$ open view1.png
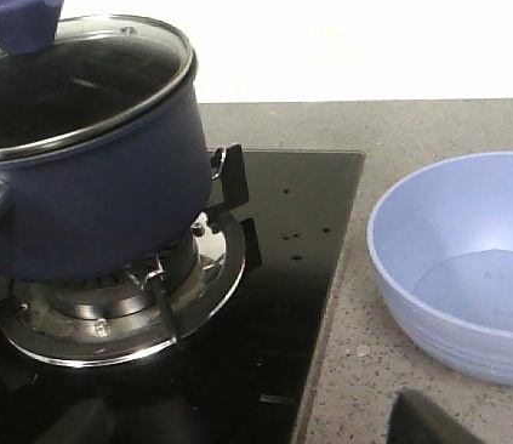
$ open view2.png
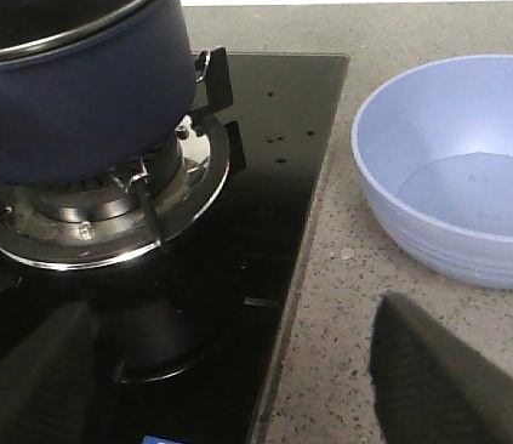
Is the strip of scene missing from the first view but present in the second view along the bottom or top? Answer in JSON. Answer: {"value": "bottom"}
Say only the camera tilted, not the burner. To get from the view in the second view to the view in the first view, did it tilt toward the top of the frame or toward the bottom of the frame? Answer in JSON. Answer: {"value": "toward the top of the frame"}
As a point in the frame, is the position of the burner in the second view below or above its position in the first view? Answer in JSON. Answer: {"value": "above"}
